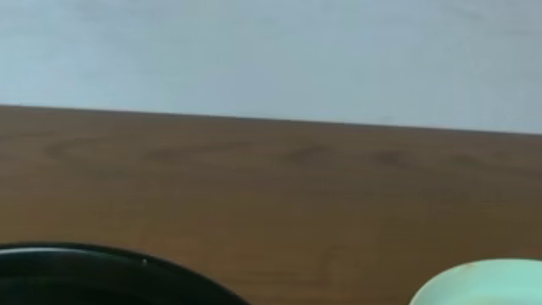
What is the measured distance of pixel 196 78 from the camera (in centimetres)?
59.9

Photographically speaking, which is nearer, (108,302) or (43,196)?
(108,302)

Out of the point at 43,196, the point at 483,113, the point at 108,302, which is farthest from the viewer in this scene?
the point at 483,113

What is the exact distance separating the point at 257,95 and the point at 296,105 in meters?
0.044

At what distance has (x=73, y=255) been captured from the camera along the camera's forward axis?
35.3cm

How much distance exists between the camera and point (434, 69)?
1.929 feet

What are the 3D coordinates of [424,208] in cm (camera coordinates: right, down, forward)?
(12.9, 4.8, 47.1)

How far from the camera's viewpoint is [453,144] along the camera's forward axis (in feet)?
1.934

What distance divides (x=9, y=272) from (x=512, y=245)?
0.367 meters

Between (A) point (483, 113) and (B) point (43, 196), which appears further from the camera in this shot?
(A) point (483, 113)

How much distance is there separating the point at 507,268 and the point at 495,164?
21.1 centimetres

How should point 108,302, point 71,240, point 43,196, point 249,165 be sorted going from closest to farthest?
1. point 108,302
2. point 71,240
3. point 43,196
4. point 249,165

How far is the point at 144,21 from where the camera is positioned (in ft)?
1.886

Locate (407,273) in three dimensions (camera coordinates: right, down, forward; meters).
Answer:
(0.096, 0.086, 0.388)

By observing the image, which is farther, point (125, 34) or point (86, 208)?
point (125, 34)

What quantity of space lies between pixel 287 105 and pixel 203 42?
11.3cm

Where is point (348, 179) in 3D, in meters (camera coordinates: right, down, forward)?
(0.070, 0.025, 0.509)

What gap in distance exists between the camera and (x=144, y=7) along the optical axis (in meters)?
0.569

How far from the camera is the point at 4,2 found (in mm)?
571

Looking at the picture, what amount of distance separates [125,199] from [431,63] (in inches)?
13.46

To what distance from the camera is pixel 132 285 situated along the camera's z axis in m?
0.346

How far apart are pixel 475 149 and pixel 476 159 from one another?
2.3 cm

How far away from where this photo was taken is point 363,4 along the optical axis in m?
0.562
